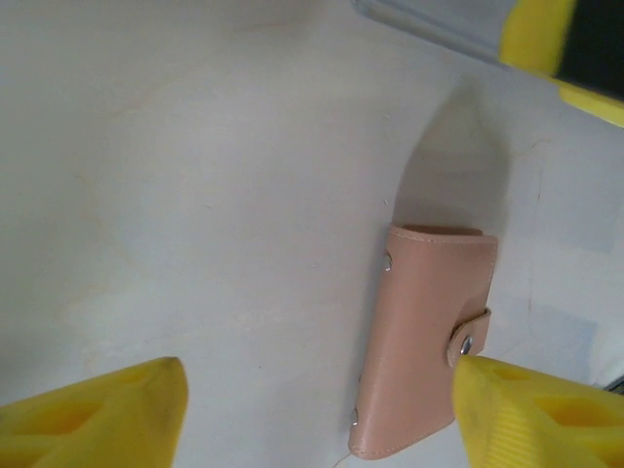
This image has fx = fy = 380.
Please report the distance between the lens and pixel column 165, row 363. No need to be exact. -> Around 9 centimetres.
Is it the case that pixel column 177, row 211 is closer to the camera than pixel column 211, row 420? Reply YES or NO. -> YES
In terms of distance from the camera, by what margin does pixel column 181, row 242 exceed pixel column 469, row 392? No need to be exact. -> The gap is 4 centimetres.
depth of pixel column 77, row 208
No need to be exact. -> Pixel column 77, row 208 sits about 11 centimetres away.
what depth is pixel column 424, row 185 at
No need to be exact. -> Around 18 centimetres.
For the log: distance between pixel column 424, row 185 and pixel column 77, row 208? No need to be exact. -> They're about 14 centimetres apart.
